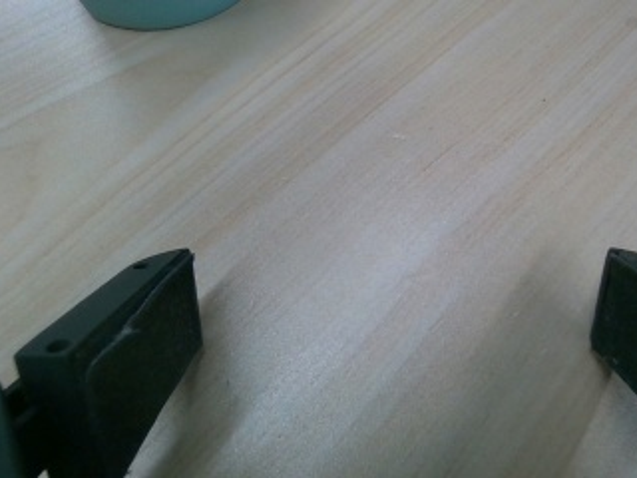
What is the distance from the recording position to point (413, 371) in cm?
9.4

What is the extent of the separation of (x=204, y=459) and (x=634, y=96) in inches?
6.15

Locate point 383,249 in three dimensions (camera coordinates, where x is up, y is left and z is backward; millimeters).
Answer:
(-3, -17, -109)

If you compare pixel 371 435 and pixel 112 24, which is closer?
pixel 371 435

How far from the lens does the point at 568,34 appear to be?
0.142 m

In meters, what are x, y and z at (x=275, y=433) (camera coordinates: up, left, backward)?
(-0.041, 0.009, -0.091)

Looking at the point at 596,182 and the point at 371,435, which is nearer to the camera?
the point at 371,435

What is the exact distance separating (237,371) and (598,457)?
0.078m

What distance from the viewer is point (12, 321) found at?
4.22 inches

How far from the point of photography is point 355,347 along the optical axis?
3.86 inches

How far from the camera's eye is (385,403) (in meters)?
0.092

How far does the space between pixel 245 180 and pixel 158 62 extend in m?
0.058

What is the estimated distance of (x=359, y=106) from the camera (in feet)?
0.433

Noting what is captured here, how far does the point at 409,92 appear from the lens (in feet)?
0.437

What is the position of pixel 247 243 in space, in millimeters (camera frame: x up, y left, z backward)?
(-1, 18, -112)

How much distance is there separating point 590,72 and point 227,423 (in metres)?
0.147

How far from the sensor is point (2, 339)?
0.346 ft

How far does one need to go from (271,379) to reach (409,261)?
0.043 m

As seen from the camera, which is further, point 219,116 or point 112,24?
point 112,24

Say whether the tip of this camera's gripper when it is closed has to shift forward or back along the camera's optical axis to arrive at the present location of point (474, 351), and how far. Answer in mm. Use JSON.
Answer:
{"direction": "back", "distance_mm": 17}

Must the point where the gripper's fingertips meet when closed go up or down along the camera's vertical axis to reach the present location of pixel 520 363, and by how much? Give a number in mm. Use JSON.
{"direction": "down", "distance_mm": 20}

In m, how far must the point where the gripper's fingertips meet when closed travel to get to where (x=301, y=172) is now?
0.036

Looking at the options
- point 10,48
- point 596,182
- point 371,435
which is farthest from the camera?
point 10,48

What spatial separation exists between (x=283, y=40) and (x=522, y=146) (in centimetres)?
8.6

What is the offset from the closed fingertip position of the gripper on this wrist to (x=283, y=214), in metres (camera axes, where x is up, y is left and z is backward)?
(0.014, 0.028, -0.003)

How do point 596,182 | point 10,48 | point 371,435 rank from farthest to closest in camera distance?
point 10,48 > point 596,182 > point 371,435

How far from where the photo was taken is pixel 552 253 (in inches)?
4.13
